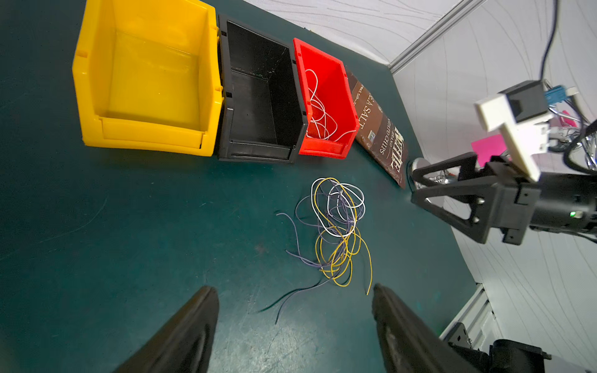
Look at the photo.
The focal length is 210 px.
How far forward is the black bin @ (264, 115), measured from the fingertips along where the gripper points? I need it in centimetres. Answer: 31.1 centimetres or so.
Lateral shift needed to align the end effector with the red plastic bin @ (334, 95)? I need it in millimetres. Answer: 81 millimetres right to line up with the red plastic bin @ (334, 95).
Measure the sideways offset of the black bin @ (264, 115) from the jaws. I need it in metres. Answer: About 0.053 metres left.
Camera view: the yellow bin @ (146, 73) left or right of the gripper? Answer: Should be left.
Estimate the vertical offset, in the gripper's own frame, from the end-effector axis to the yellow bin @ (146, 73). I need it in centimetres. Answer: The TCP, moving up or down in the end effector's frame to center on the yellow bin @ (146, 73), needs to go 8.1 centimetres up.
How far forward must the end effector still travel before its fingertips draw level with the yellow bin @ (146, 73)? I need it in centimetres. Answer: About 24.4 centimetres, forward only.
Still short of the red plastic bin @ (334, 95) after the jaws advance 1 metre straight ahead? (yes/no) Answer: No.
